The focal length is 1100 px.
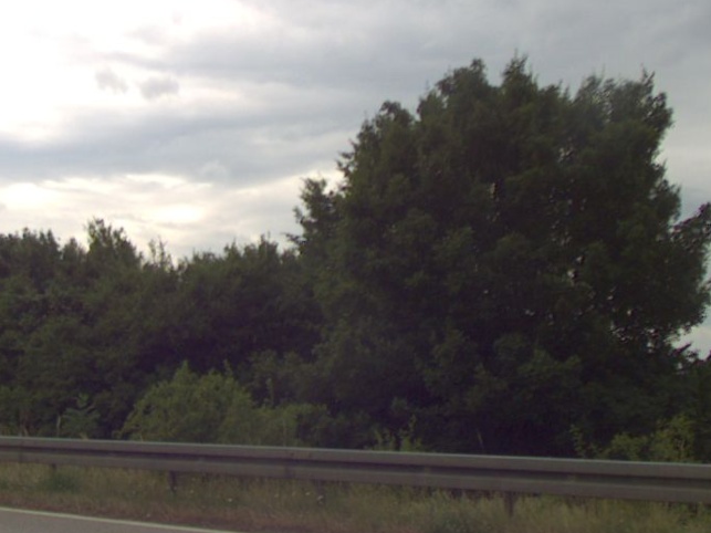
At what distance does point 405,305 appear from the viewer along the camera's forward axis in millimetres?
22179

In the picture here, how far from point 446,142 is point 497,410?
195 inches

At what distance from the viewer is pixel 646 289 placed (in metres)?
21.8

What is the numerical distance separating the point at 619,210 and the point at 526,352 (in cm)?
331

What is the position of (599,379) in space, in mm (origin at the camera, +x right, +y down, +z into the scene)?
(4574, 2137, 22145)

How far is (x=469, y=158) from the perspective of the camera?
22635 millimetres

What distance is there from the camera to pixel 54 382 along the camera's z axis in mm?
25477

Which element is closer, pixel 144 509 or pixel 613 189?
pixel 144 509

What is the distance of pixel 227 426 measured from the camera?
13035mm

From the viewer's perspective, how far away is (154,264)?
31.7 metres

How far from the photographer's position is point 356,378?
70.7 ft

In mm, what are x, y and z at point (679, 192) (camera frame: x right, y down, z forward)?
(5938, -1284, 22309)

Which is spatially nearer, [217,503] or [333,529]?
[333,529]

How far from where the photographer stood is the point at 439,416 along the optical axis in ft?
68.2

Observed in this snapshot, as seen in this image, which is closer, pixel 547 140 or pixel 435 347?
pixel 547 140

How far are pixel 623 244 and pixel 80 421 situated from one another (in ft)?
39.4

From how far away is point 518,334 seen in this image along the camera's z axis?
20.3 metres

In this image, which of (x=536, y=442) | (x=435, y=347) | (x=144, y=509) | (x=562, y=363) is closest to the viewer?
(x=144, y=509)

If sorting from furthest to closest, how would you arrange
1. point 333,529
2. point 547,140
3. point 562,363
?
1. point 547,140
2. point 562,363
3. point 333,529

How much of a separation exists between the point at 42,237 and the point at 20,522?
2409cm

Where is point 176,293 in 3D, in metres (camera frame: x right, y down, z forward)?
(-4.65, 0.67, 28.51)

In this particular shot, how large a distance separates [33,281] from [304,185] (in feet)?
31.1

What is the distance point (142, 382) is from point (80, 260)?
6867mm
